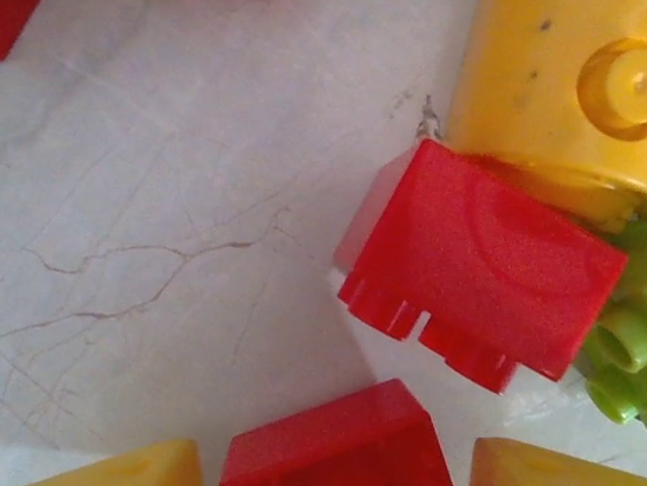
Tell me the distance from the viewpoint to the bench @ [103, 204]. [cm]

9.6

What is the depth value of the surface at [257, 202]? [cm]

9.7

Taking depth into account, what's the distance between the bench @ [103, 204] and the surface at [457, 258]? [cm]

6.2

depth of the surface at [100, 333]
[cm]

9.6

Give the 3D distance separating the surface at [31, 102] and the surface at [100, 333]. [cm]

4.2

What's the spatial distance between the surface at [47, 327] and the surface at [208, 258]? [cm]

3.0

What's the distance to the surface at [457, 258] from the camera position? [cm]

6.9

